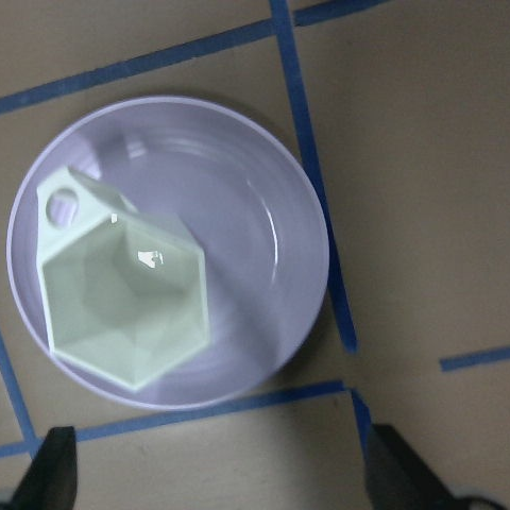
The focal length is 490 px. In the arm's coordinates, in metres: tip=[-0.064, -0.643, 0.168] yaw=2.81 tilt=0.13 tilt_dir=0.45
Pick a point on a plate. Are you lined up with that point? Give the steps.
Plate: at (188, 158)
Where the gripper would land: (227, 294)
Gap right in the image ≈ -0.026 m
Gap up in the image ≈ 0.087 m
Image right, in the arm's axes = (cos(yaw), sin(yaw)) = (cos(2.81), sin(2.81)) = (-0.946, 0.326)
Image up, in the arm's axes = (-sin(yaw), cos(yaw)) = (-0.326, -0.946)
Move = gap right · image right + gap up · image up = -0.026 · (-0.946, 0.326) + 0.087 · (-0.326, -0.946) = (-0.004, -0.091) m
Target = tip + move = (-0.064, -0.643) + (-0.004, -0.091) = (-0.068, -0.734) m
Distance to move = √((-0.004)² + (-0.091)²) = 0.091 m
Lined up (within 0.02 m)? 0.091 ≥ 0.02, so no
